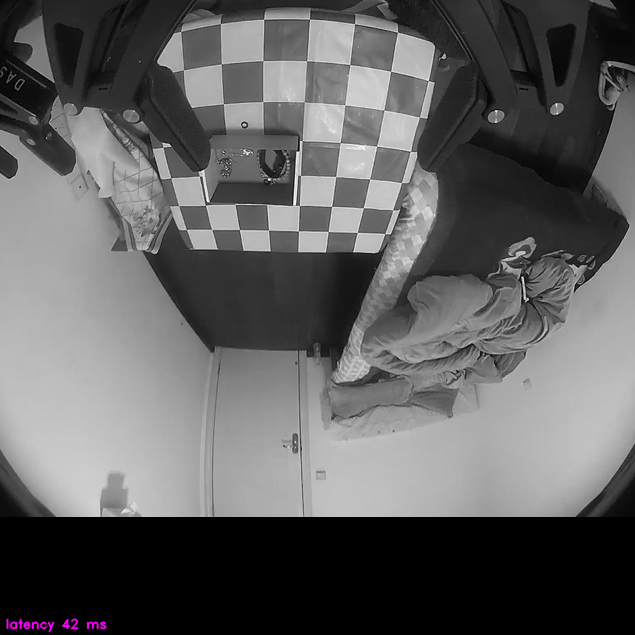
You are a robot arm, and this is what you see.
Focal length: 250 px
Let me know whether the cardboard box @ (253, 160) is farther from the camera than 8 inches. yes
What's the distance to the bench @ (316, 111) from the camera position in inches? 16.0 inches
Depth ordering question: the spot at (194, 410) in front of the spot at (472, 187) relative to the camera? no
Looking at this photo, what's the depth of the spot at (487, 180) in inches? 23.0 inches
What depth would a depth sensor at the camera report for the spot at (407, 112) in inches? 16.0 inches
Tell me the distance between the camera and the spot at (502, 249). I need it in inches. 25.4 inches
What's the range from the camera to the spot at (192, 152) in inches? 3.5 inches
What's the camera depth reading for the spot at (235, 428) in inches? 71.6 inches
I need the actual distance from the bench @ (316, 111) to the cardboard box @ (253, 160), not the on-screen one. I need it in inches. 6.5 inches
